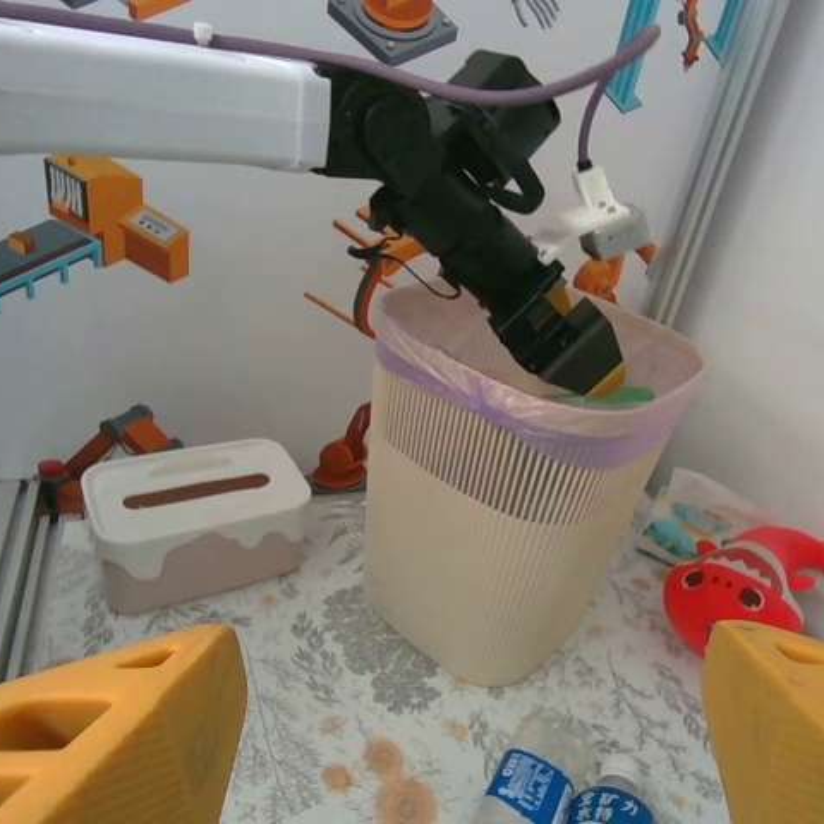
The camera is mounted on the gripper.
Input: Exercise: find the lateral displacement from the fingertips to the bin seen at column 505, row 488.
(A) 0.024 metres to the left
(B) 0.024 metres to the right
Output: (B)
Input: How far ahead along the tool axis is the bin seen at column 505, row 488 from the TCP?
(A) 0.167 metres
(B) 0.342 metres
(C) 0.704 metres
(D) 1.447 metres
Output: (B)
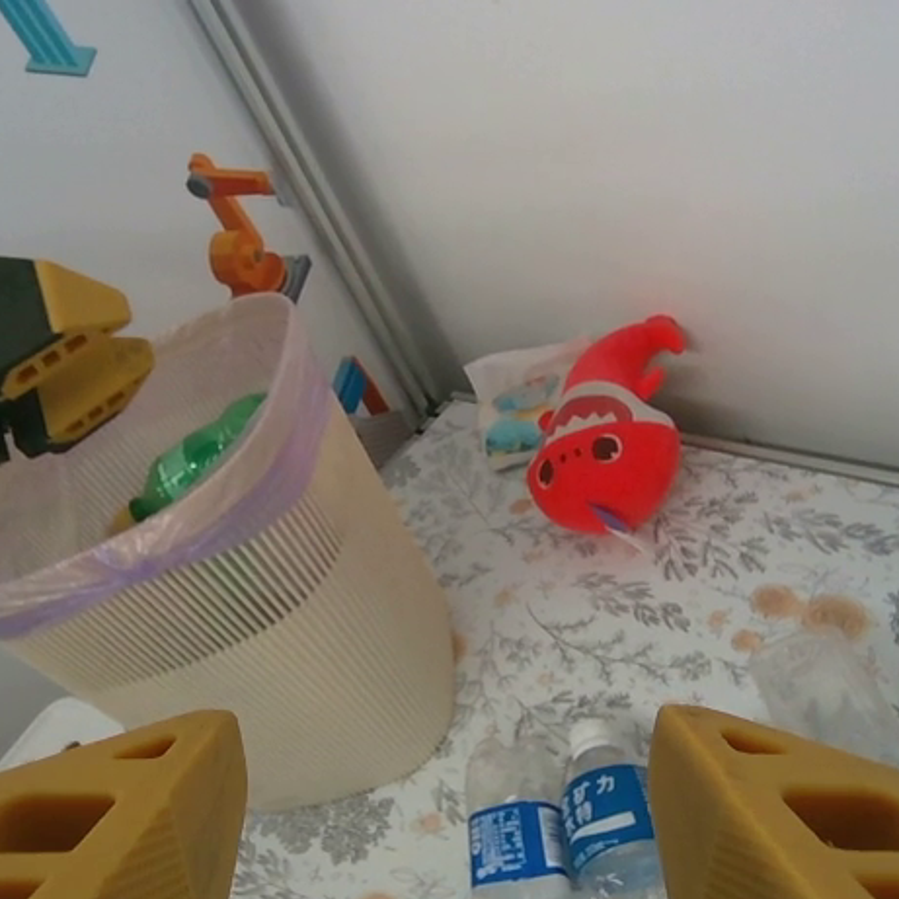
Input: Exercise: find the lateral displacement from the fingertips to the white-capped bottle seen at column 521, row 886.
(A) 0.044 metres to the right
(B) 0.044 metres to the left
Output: (A)
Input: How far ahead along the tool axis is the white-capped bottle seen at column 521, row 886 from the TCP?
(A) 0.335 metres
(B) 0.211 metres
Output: (B)
